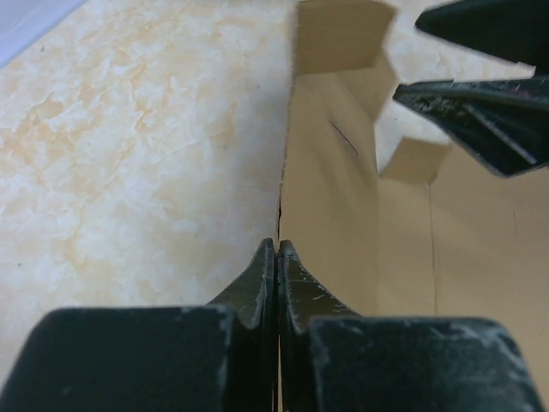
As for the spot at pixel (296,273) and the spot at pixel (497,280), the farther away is the spot at pixel (497,280).
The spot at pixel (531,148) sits 170 millimeters from the camera.
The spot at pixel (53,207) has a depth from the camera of 337 millimeters.
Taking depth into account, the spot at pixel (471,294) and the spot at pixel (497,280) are 30 millimeters apart.
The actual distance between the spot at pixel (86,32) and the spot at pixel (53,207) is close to 220 millimeters.
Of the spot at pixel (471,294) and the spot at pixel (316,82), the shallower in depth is the spot at pixel (316,82).
